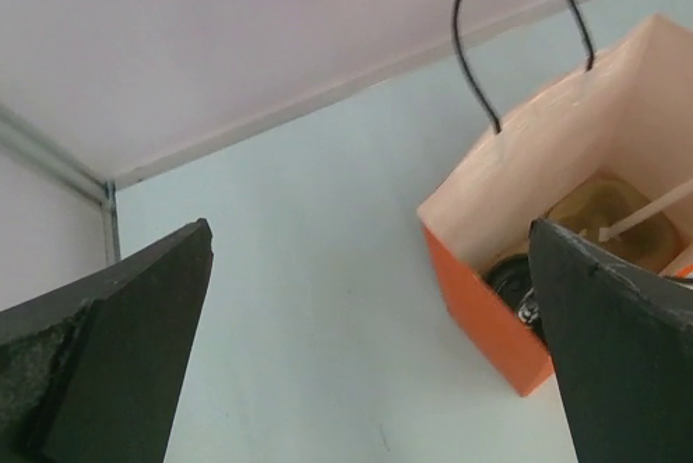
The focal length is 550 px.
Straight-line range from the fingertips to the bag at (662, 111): 14in.
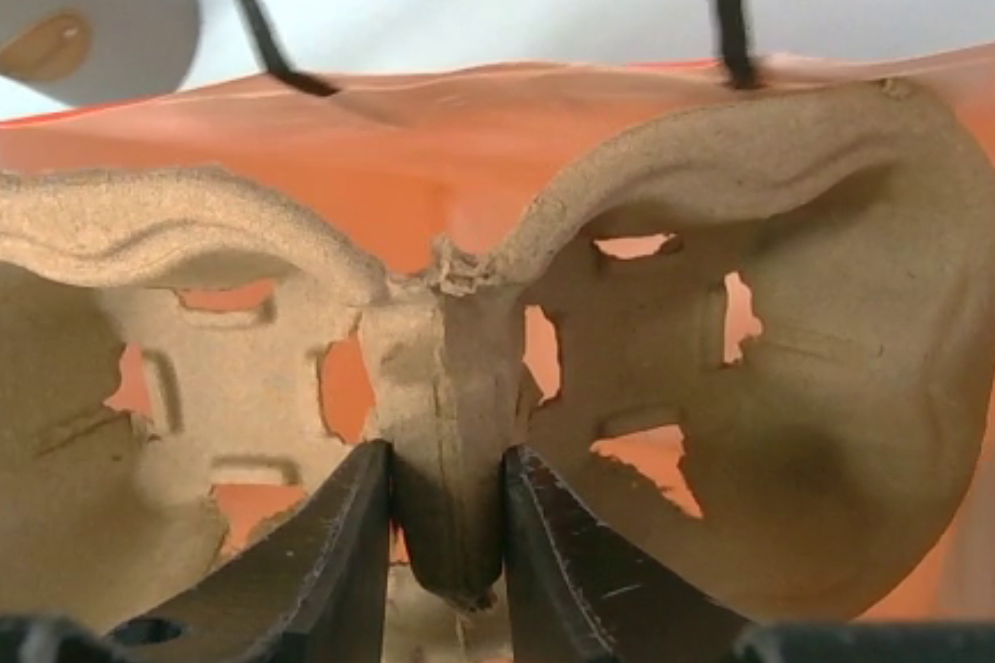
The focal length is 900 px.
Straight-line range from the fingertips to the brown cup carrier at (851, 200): 3in.
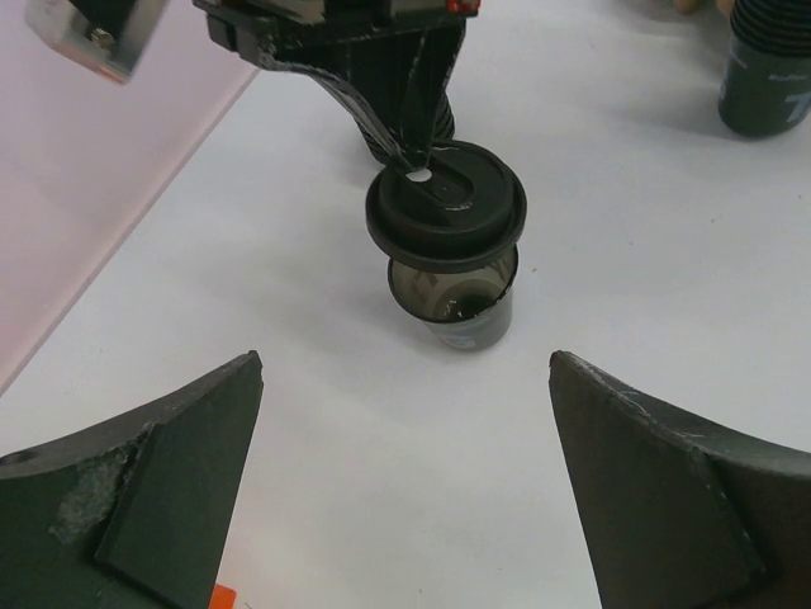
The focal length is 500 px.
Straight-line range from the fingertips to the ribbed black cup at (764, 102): 16in.
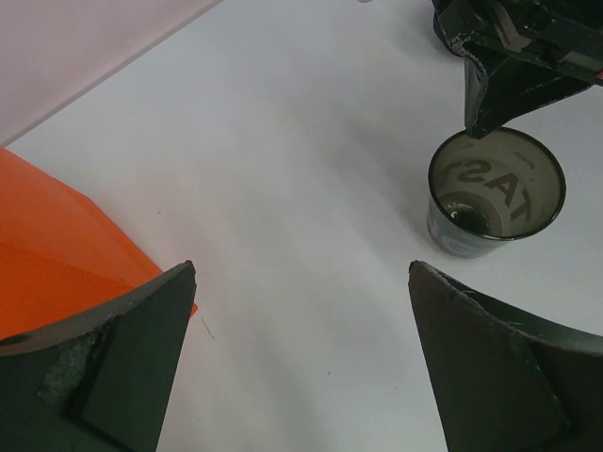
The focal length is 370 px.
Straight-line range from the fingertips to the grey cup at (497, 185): 9in.
